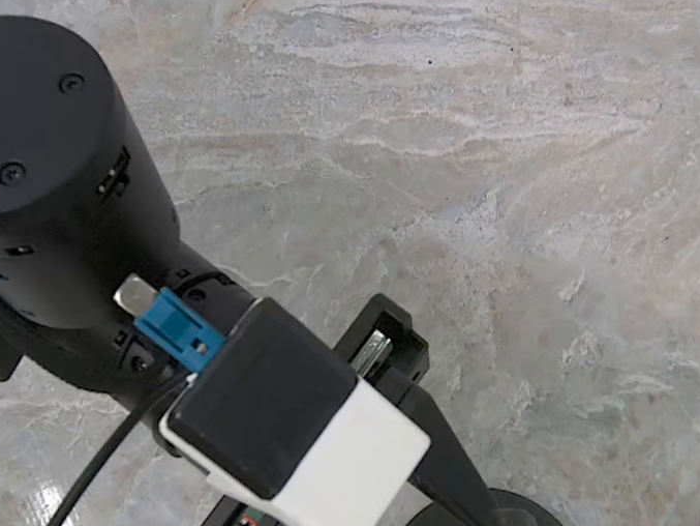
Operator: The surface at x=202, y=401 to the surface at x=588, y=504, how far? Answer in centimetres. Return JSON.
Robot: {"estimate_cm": 29.0}
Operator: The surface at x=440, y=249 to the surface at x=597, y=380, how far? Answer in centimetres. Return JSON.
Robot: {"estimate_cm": 12.6}
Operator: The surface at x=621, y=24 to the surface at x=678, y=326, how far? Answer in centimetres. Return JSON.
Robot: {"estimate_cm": 22.9}
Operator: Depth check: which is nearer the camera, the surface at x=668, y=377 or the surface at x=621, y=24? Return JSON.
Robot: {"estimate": "surface at x=668, y=377"}
